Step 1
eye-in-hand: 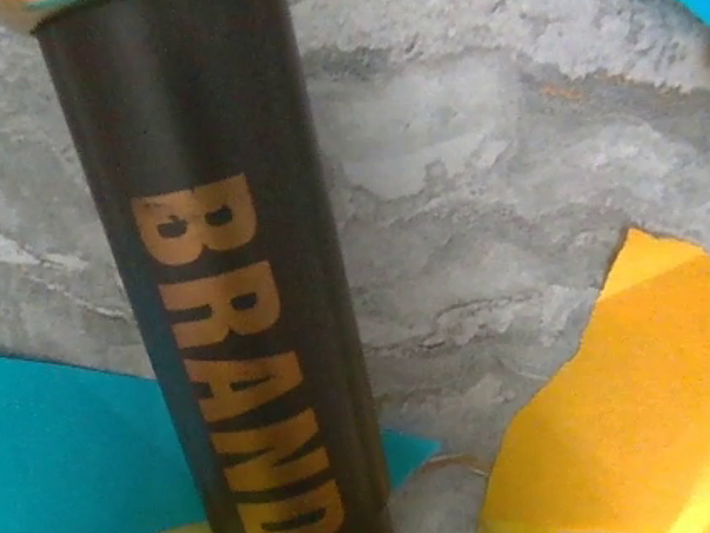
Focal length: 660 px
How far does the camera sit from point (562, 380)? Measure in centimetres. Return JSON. {"result_cm": 9.4}
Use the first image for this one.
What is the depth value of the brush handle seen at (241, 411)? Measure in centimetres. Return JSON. {"result_cm": 6.6}
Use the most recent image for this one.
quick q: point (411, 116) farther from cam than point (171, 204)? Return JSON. {"result": true}
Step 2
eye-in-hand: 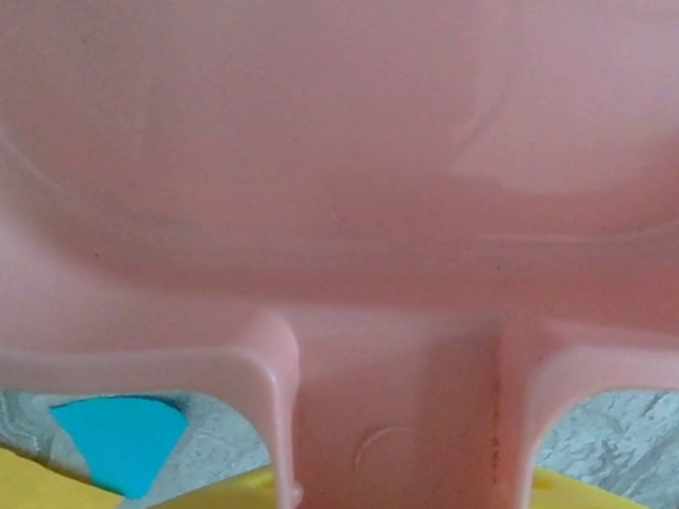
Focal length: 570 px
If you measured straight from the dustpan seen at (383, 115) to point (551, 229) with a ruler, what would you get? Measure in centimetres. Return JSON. {"result_cm": 3.0}
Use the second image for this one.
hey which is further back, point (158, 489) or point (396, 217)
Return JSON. {"result": "point (158, 489)"}
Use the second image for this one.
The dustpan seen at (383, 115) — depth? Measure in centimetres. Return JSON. {"result_cm": 8.0}
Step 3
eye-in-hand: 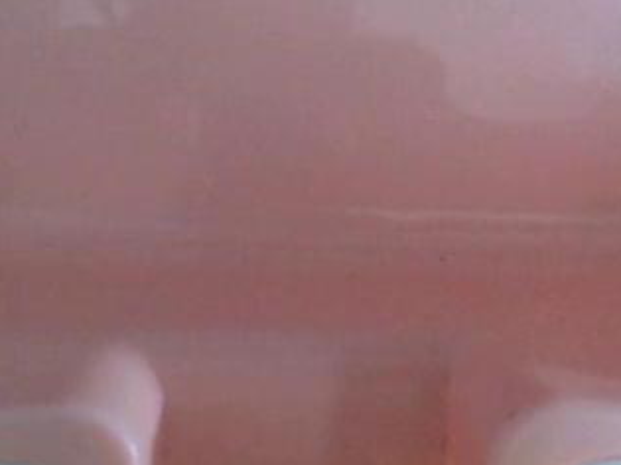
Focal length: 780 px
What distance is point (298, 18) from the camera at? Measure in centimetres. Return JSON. {"result_cm": 8.0}
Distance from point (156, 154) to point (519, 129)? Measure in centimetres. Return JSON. {"result_cm": 3.8}
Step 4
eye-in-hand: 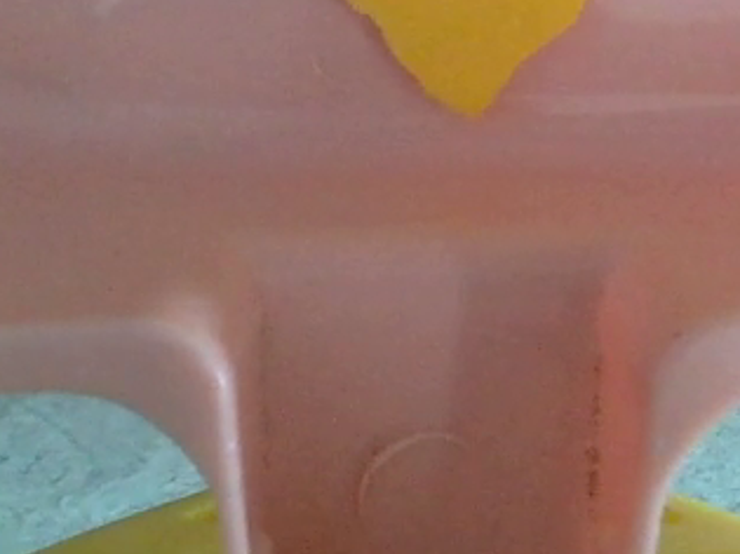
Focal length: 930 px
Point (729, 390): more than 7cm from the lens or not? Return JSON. {"result": false}
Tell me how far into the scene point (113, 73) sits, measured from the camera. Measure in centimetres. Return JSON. {"result_cm": 8.1}
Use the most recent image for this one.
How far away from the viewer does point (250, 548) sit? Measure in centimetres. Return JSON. {"result_cm": 5.7}
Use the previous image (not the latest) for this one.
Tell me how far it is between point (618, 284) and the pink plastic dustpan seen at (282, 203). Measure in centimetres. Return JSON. {"result_cm": 3.4}
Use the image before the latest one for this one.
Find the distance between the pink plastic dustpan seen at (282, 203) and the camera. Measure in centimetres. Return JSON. {"result_cm": 8.3}
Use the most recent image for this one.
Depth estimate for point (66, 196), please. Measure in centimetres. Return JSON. {"result_cm": 6.8}
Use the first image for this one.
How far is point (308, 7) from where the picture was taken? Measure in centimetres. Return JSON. {"result_cm": 8.1}
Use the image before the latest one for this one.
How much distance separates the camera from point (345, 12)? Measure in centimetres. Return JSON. {"result_cm": 8.0}
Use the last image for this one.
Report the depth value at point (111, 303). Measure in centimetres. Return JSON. {"result_cm": 5.1}
